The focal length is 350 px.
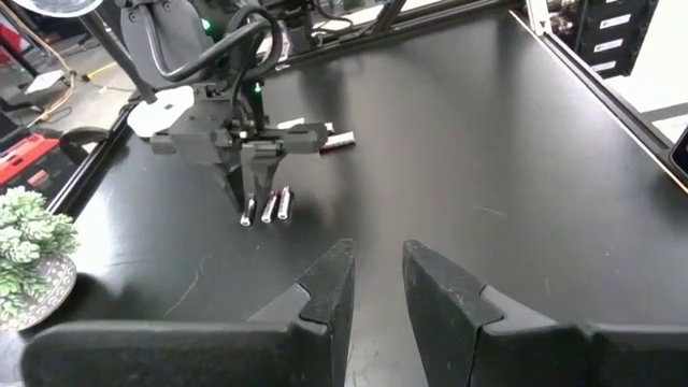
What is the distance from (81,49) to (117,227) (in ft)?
19.386

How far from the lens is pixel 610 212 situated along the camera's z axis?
0.318 meters

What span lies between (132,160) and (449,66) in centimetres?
53.9

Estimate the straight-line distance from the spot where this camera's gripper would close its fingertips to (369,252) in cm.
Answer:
23.5

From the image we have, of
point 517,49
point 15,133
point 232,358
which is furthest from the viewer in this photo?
point 15,133

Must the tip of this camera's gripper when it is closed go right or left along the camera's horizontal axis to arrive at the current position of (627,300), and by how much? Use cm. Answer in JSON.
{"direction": "right", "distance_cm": 20.4}

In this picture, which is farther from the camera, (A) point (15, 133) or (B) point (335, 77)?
(A) point (15, 133)

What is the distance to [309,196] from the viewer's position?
415mm

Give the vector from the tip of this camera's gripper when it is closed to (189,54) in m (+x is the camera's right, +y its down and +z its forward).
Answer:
(-0.134, -0.131, 0.162)

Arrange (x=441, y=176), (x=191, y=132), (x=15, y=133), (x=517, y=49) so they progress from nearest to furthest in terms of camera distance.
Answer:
(x=191, y=132) < (x=441, y=176) < (x=517, y=49) < (x=15, y=133)

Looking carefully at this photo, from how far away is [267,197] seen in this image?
409 millimetres

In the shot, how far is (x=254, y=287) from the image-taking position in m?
0.346

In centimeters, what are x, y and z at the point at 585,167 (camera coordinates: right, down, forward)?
(24.5, -3.0, 35.5)

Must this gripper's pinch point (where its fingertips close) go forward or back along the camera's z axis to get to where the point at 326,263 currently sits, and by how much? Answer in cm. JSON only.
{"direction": "back", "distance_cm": 2.5}

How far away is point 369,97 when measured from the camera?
530mm

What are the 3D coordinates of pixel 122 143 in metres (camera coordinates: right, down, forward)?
(-0.412, -0.098, 0.632)

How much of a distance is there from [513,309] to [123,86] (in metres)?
4.245

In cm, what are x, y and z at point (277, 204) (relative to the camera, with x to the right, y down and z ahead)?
(-8.3, 1.0, 41.8)

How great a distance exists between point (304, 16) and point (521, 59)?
36.1 centimetres

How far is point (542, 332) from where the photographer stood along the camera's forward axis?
4.1 cm

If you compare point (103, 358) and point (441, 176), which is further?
point (441, 176)

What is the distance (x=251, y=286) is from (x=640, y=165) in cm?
40.2

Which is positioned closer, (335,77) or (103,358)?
(103,358)

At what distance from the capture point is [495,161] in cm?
38.6

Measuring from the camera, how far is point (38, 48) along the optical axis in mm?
4763

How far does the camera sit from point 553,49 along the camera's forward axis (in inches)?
19.48

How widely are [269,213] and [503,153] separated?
27.6 centimetres
